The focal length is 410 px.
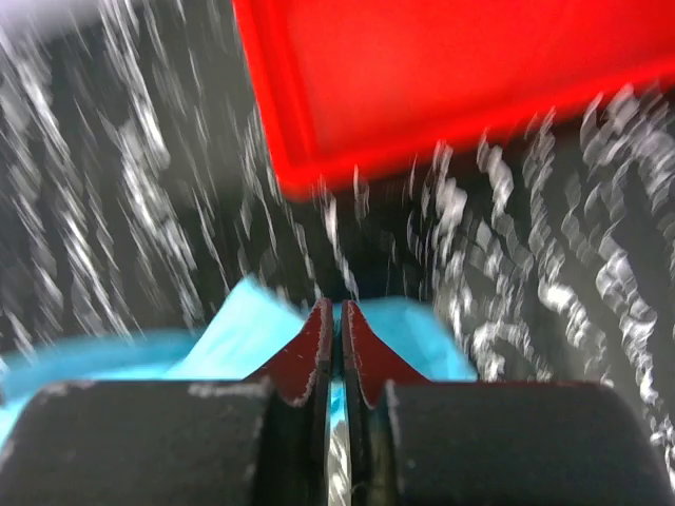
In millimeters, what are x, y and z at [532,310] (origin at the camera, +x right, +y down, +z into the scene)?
(191, 53, 413)

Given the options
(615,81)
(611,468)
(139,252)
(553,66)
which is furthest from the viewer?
(139,252)

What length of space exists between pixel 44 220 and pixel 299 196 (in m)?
0.342

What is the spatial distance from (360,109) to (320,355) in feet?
1.313

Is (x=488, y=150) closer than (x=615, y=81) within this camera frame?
No

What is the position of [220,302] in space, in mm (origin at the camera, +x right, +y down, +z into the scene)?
(-139, 51, 477)

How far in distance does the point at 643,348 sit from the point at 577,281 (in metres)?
0.087

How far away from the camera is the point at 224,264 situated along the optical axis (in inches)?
18.80

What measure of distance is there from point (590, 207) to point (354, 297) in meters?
0.253

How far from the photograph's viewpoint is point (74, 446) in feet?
0.102

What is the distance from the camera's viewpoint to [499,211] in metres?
0.421

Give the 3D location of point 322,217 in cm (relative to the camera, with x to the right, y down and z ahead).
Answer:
(-2.1, -4.4, 45.6)

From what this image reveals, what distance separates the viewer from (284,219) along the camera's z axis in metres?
0.464

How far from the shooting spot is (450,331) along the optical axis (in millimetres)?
428

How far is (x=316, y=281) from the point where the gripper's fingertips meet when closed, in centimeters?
30.8

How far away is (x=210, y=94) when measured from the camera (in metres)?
0.485

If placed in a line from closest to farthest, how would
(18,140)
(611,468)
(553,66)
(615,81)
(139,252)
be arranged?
1. (611,468)
2. (615,81)
3. (553,66)
4. (139,252)
5. (18,140)

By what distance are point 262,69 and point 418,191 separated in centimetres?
19.6

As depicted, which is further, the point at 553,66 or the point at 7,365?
the point at 7,365

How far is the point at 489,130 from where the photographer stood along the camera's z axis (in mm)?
417

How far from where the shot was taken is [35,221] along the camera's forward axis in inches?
20.82

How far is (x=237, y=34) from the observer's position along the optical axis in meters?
0.479

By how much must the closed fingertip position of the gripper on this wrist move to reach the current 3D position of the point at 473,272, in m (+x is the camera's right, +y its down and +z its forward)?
(0.137, -0.004, 0.276)

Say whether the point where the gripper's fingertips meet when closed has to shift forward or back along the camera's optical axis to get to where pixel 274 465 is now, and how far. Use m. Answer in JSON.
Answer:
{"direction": "back", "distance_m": 0.109}

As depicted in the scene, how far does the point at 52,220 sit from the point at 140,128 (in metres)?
0.169

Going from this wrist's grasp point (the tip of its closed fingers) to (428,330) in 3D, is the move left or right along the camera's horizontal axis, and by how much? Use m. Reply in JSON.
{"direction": "right", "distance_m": 0.088}

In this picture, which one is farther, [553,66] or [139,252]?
[139,252]
